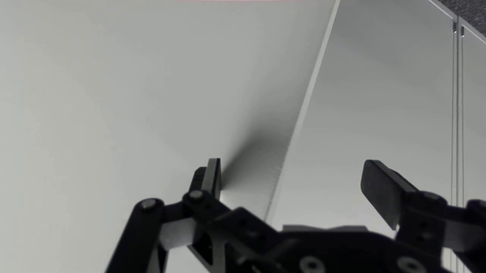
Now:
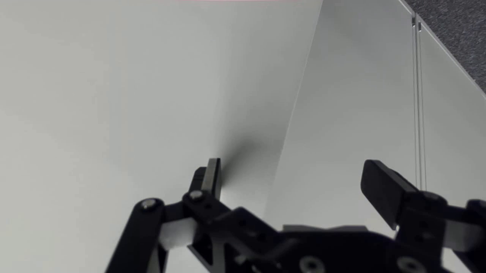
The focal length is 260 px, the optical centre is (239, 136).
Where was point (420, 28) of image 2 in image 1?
[463, 32]
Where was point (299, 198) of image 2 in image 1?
[324, 217]
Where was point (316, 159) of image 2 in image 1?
[341, 182]
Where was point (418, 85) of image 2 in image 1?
[458, 95]
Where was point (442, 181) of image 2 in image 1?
[483, 195]
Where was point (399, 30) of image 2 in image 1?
[437, 39]
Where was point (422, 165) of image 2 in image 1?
[459, 179]
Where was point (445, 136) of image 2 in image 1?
out of view
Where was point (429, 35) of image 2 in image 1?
[476, 37]
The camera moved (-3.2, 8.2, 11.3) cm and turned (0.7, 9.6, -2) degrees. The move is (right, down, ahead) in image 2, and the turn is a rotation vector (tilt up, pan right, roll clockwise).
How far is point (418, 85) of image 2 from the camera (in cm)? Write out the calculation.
Same point in image 1: (458, 95)
Lens distortion: small
Corrected for the turn = (458, 95) rotated by (-0.7, -9.6, 2) degrees = (393, 109)
Disparity in x = 393 - 418 = -25 px
Pixels from centre = 393 - 239 = 154 px
Depth = (focal length * move right - pixels from centre * move ahead) / disparity = (260 * (-3.2) - 154 * 11.3) / (-25) = (-832 - 1740.2) / (-25) = -2572.2 / (-25) = 102.9 cm
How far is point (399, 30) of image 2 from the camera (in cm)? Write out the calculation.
Same point in image 1: (437, 39)
Lens distortion: small
Corrected for the turn = (437, 39) rotated by (-0.7, -9.6, 2) degrees = (378, 58)
Disparity in y = 58 - 30 = 28 px
Pixels from centre = 58 - 136 = -78 px
Depth = (focal length * move down - pixels from centre * move ahead) / disparity = (260 * 8.2 - (-78) * 11.3) / 28 = (2132 - (-881.4)) / 28 = 3013.4 / 28 = 107.6 cm
